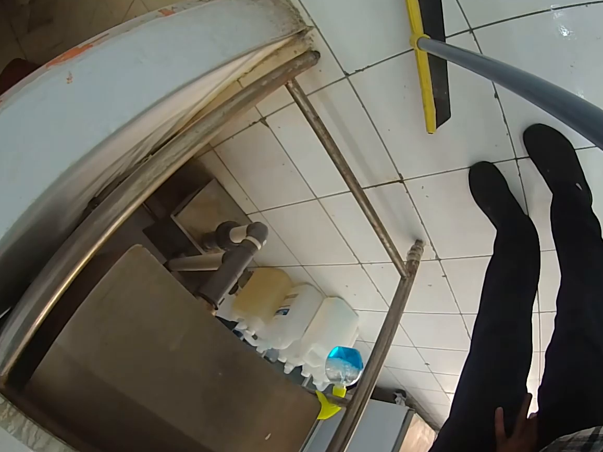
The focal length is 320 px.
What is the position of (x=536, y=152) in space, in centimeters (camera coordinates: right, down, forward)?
(47.6, -15.5, 51.1)

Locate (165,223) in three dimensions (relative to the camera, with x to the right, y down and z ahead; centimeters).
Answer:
(-62.6, -1.1, 137.4)

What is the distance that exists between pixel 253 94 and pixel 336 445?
0.685 m

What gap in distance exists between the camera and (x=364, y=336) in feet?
4.859

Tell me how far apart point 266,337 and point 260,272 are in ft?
0.988

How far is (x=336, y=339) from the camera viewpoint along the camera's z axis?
1292mm

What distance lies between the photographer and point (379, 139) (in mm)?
732

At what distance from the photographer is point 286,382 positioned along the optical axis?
541 millimetres

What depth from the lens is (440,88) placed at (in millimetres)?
531

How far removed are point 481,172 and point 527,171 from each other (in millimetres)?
112

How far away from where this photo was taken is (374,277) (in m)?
1.136

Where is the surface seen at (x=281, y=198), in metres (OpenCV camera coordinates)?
(-0.068, -0.092, 1.060)

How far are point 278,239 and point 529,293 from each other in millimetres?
944

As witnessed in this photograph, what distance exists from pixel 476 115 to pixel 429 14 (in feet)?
0.788

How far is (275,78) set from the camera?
52.7 cm

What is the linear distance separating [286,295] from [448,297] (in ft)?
2.233

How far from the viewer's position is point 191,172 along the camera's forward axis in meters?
1.231

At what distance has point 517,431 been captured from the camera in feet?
1.016
